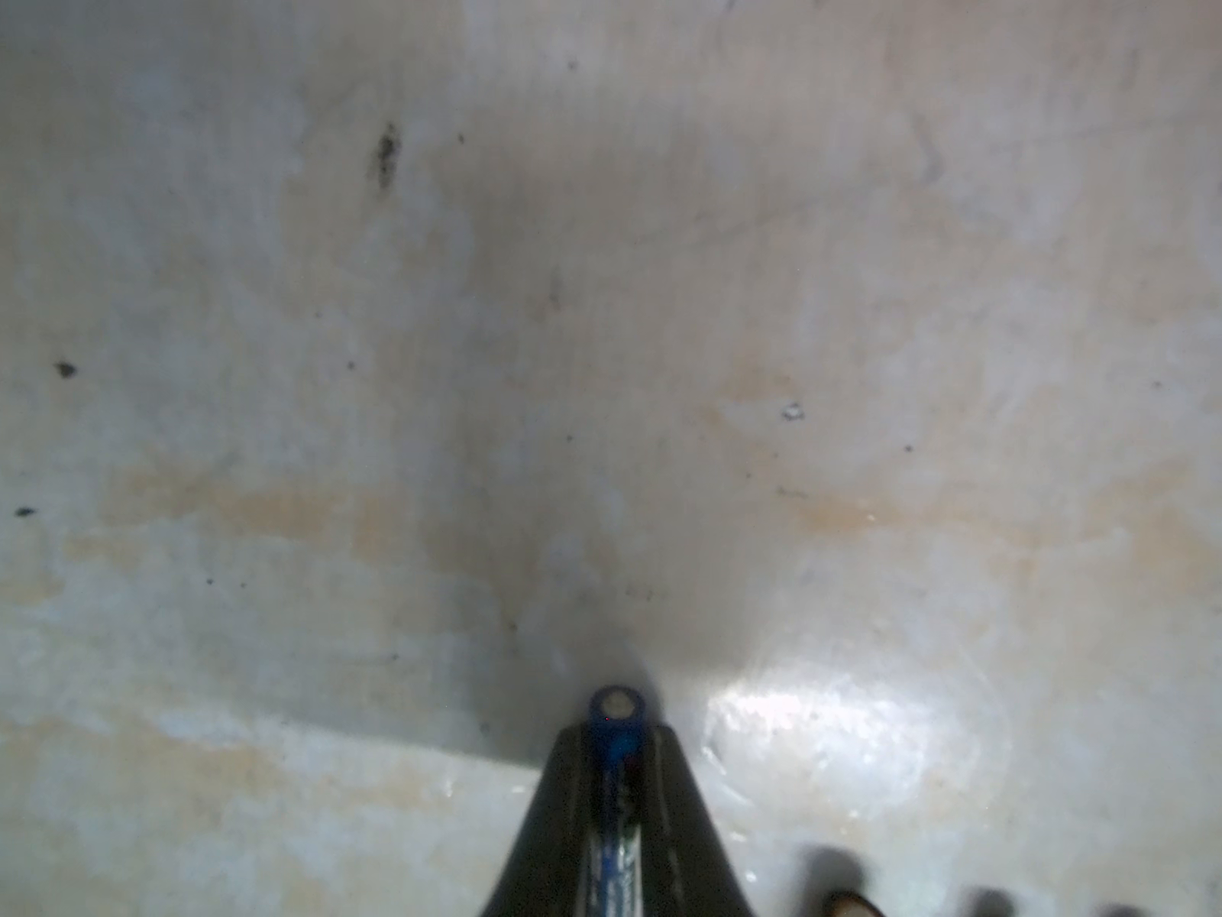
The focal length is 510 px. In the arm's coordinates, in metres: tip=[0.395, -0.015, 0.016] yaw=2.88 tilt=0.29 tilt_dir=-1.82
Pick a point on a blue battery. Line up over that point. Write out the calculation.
Blue battery: pixel (615, 707)
Going straight down, the gripper lands at: (630, 750)
Offset right in the picture ≈ -0.003 m
Offset up in the picture ≈ 0.008 m
Picture right, in the arm's axes = (cos(yaw), sin(yaw)) = (cos(2.88), sin(2.88)) = (-0.966, 0.259)
Picture up, in the arm's axes = (-sin(yaw), cos(yaw)) = (-0.259, -0.966)
Move = offset right × picture right + offset up × picture up = -0.003 × (-0.966, 0.259) + 0.008 × (-0.259, -0.966) = (0.001, -0.009) m
Target = tip + move = (0.395, -0.015) + (0.001, -0.009) = (0.396, -0.024) m
Length of the move = √(0.001² + (-0.009)²) = 0.009 m
Lined up to begin with (within 0.02 m)? 0.009 < 0.02, so yes
